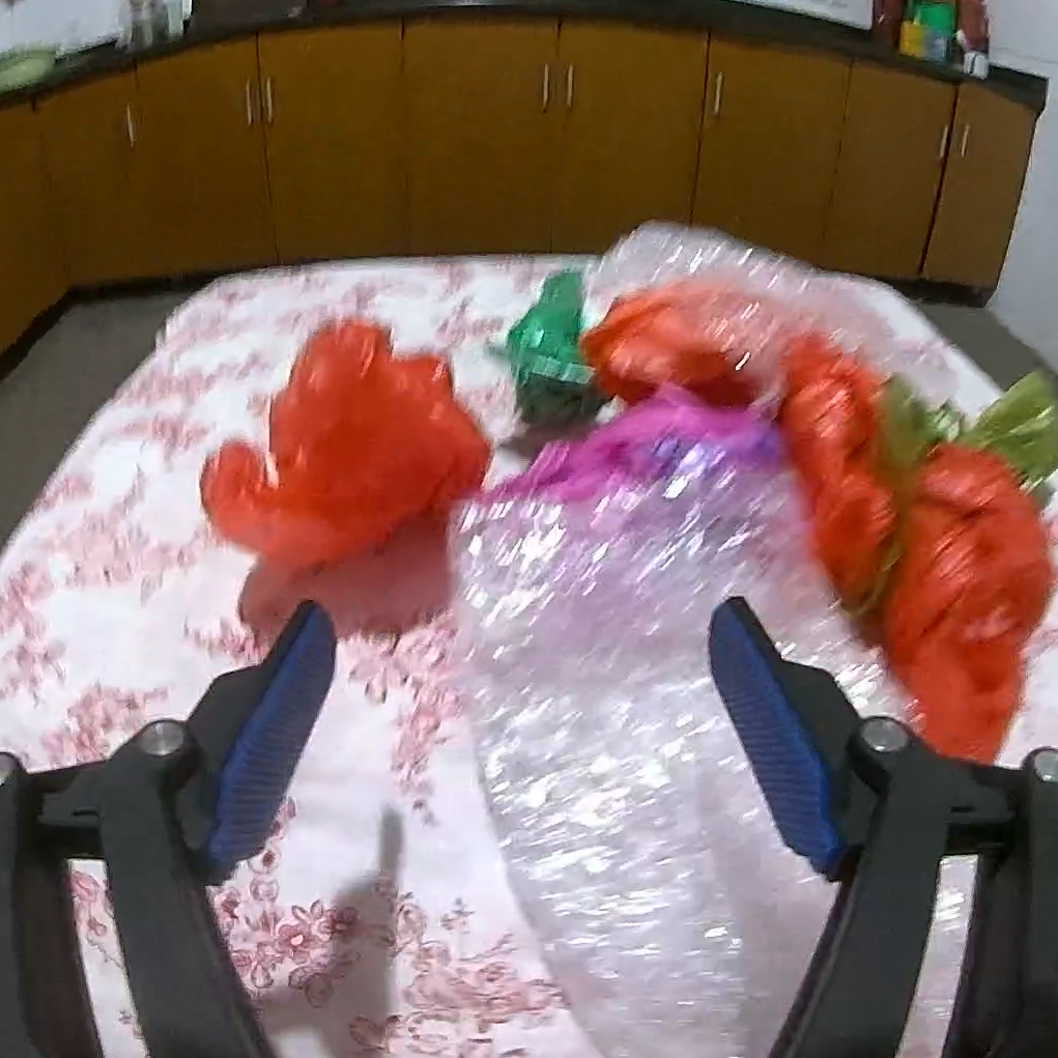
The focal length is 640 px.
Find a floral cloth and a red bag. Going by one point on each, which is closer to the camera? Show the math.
Floral cloth: at (381, 942), depth ~ 11.1 cm
Red bag: at (375, 446), depth ~ 17.0 cm
Depths: 11.1 < 17.0
Closer: floral cloth
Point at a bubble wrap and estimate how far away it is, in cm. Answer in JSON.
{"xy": [669, 905], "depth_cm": 11.9}
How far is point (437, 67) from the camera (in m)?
1.327
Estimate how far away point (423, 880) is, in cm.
12.5
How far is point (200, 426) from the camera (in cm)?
27.1
